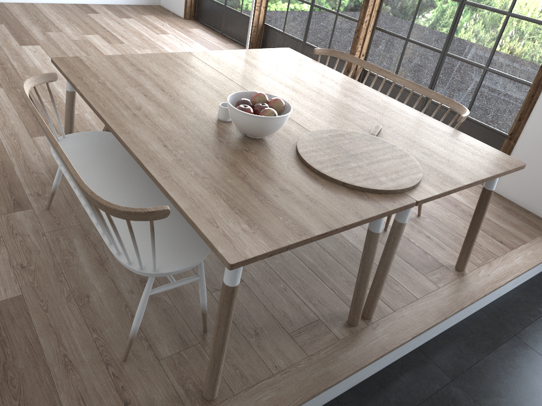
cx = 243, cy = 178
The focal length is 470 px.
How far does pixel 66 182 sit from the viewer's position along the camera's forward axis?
303 cm

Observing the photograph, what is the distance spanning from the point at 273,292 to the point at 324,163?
2.54 ft

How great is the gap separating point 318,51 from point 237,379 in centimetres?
263

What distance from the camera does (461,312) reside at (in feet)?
8.47

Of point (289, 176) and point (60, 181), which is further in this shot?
point (60, 181)

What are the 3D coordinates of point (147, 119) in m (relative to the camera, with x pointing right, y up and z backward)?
(-0.47, 0.29, -2.27)

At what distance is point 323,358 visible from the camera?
6.97 ft

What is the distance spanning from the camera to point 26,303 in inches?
84.7

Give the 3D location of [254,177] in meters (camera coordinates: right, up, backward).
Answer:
(0.04, 0.00, -1.93)

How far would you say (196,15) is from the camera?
740cm

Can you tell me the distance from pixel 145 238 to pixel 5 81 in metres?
3.15

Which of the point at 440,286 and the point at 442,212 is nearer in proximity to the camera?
the point at 440,286

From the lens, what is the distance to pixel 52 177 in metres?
3.06

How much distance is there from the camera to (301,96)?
9.41 ft

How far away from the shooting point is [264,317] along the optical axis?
7.49ft

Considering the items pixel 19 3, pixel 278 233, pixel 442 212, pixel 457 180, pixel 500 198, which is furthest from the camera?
pixel 19 3

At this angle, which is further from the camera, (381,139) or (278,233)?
(381,139)

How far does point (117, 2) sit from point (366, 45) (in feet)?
15.2

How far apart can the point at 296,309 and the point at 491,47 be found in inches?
110

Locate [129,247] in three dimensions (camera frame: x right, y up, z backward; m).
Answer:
(-0.46, -0.28, -1.89)

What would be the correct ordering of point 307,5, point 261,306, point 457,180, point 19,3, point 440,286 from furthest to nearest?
point 19,3, point 307,5, point 440,286, point 261,306, point 457,180

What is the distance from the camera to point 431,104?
169 inches

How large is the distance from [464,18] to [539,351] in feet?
8.69
